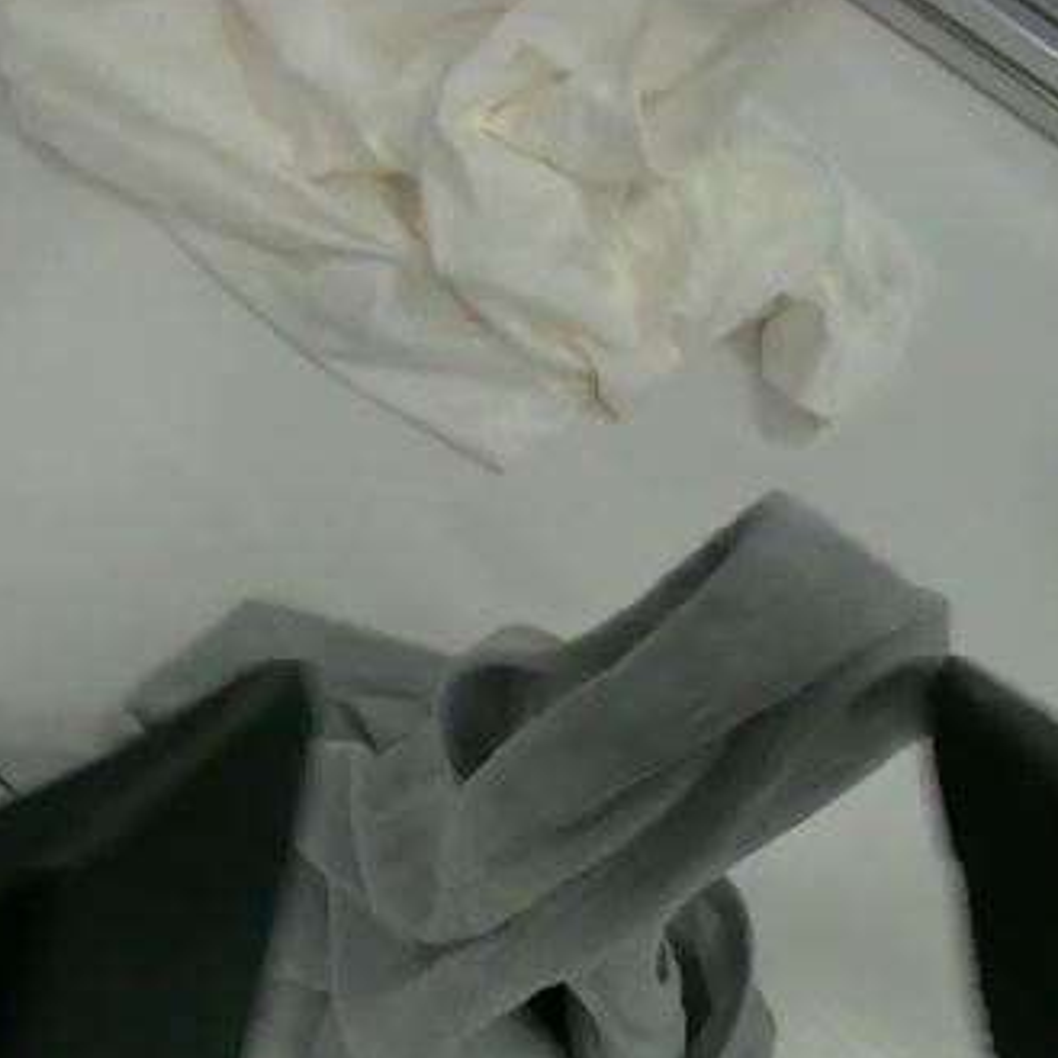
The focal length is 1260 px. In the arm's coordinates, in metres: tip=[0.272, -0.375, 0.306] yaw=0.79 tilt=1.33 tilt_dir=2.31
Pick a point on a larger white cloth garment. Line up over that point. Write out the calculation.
Larger white cloth garment: at (413, 27)
Going straight down, the gripper lands at: (539, 801)
Gap right in the image: about -0.033 m
Gap up in the image: about 0.335 m
Image right, in the arm's axes = (cos(yaw), sin(yaw)) = (cos(0.79), sin(0.79)) = (0.704, 0.710)
Image up, in the arm's axes = (-sin(yaw), cos(yaw)) = (-0.710, 0.704)
Move = gap right * image right + gap up * image up = -0.033 * (0.704, 0.710) + 0.335 * (-0.710, 0.704) = (-0.261, 0.212) m
Target = tip + move = (0.272, -0.375) + (-0.261, 0.212) = (0.011, -0.163) m
Distance to move = sqrt((-0.261)^2 + 0.212^2) = 0.336 m
Already lined up (within 0.02 m)? 0.336 >= 0.02, so no
